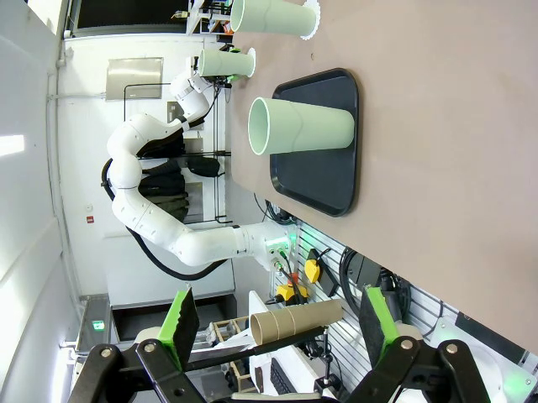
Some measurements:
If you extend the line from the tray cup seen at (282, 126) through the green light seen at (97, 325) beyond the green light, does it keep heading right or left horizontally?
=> left
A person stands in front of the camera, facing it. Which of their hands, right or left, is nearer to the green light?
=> right
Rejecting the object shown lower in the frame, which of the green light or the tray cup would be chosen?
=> the tray cup
